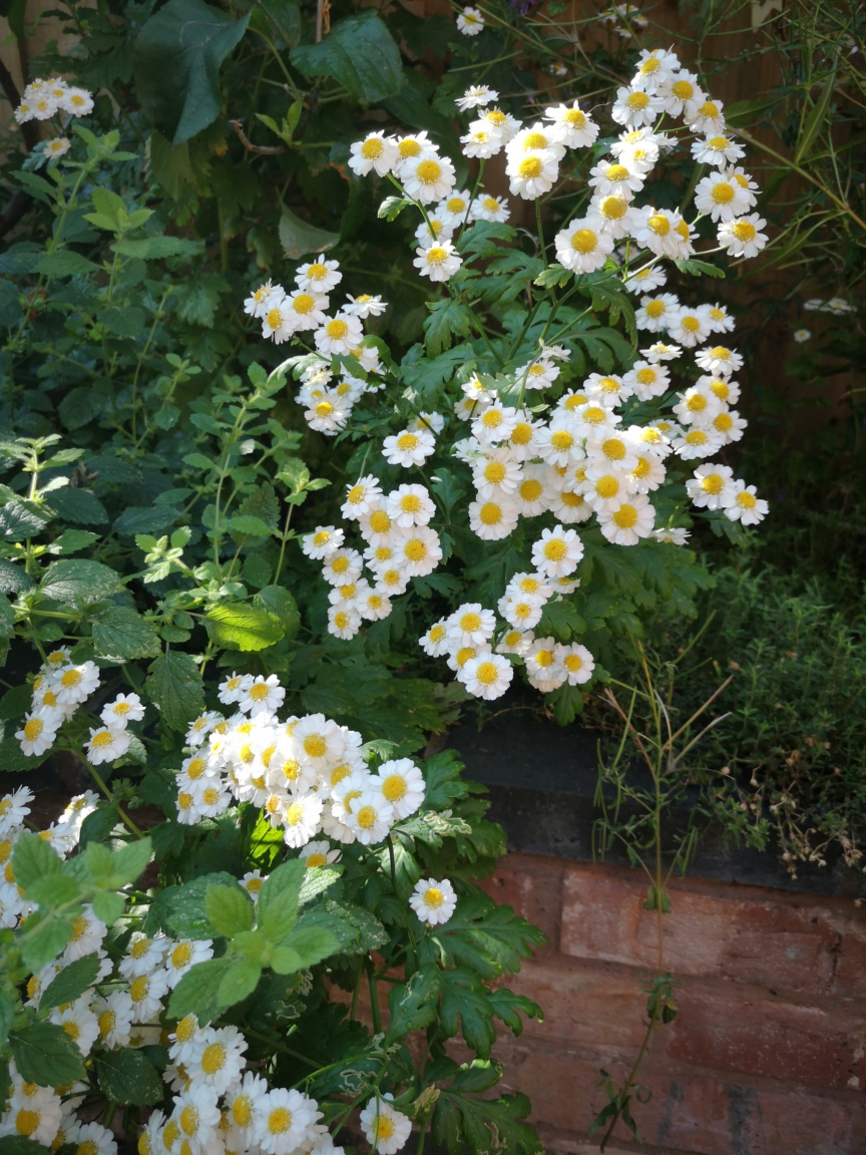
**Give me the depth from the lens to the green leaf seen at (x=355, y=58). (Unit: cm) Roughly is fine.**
~84 cm

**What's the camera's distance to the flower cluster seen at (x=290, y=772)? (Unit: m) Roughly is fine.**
~0.62 m

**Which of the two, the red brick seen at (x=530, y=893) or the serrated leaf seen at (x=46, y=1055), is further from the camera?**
the red brick

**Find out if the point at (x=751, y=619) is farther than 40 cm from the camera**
yes

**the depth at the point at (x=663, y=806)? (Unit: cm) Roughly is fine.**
~80 cm

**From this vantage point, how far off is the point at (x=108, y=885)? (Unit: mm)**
~514 mm

